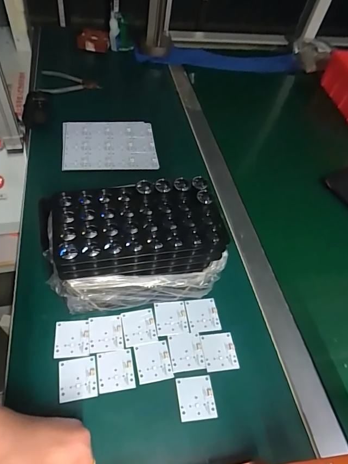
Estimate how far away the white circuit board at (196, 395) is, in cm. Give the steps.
Edges: (192, 376), (199, 420)
Real size ≈ 5.5 cm
Apparent size = √((199 − 192)² + (420 − 376)²) = 45 px
Focal length ≈ 320 px
Distance = focal length × real size / apparent size = 320 × 5.5 / 45 = 39.1 cm
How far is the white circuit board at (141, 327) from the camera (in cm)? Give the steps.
Edges: (135, 310), (141, 344)
Real size ≈ 4.6 cm
Apparent size = √((141 − 135)² + (344 − 310)²) = 35 px
Distance = focal length × real size / apparent size = 320 × 4.6 / 35 = 42.1 cm
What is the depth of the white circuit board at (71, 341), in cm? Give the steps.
Edges: (71, 321), (71, 358)
Real size ≈ 4.9 cm
Apparent size = 358 − 321 = 37 px
Distance = focal length × real size / apparent size = 320 × 4.9 / 37 = 42.4 cm
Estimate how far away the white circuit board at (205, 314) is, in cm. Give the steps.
Edges: (200, 299), (206, 332)
Real size ≈ 4.8 cm
Apparent size = √((206 − 200)² + (332 − 299)²) = 34 px
Distance = focal length × real size / apparent size = 320 × 4.8 / 34 = 45.2 cm
